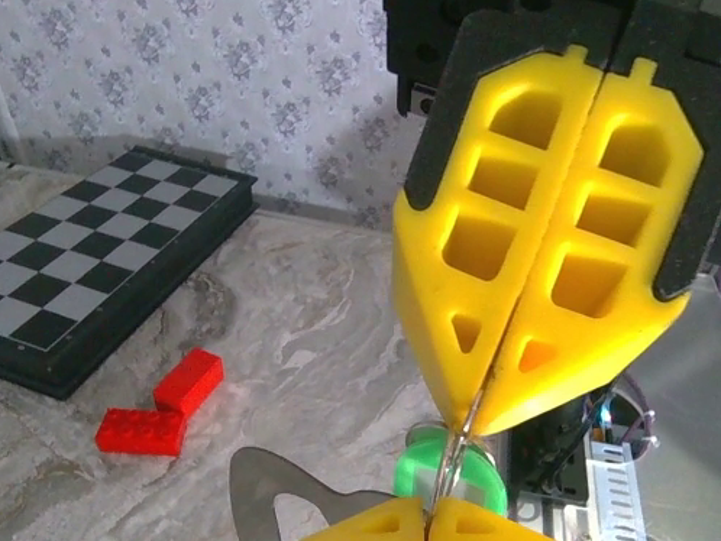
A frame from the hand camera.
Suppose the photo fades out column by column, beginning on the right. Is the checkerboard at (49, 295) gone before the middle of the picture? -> No
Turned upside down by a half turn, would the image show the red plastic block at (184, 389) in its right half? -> Yes
